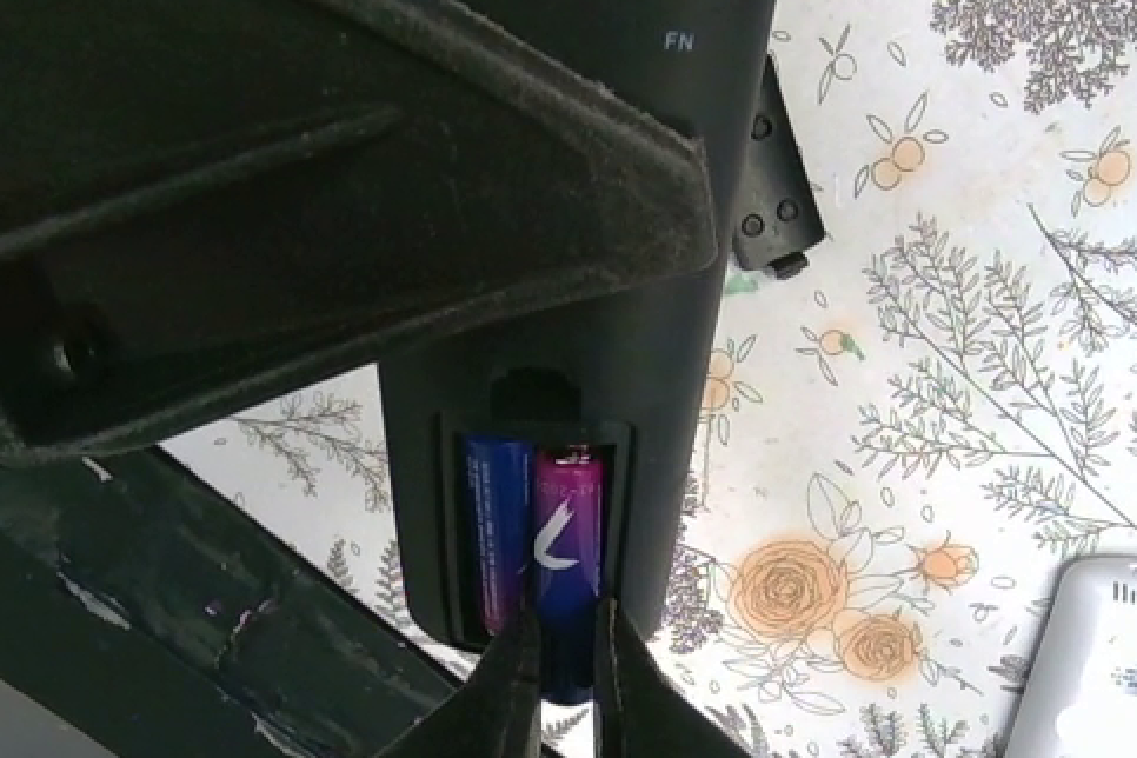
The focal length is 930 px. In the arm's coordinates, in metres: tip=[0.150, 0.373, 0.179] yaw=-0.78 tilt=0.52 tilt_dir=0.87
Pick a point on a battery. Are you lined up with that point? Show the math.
Battery: pixel (570, 476)
Going straight down, the gripper lands at: (571, 630)
Error right in the picture ≈ 0.001 m
Error up in the picture ≈ 0.030 m
Picture right, in the arm's axes = (cos(yaw), sin(yaw)) = (cos(-0.78), sin(-0.78)) = (0.711, -0.703)
Picture up, in the arm's axes = (-sin(yaw), cos(yaw)) = (0.703, 0.711)
Move = error right × picture right + error up × picture up = 0.001 × (0.711, -0.703) + 0.030 × (0.703, 0.711) = (0.022, 0.021) m
New position = tip + move = (0.150, 0.373) + (0.022, 0.021) = (0.172, 0.394) m
Length of the move = √(0.022² + 0.021²) = 0.030 m
Lined up (within 0.02 m)? 0.030 ≥ 0.02, so no
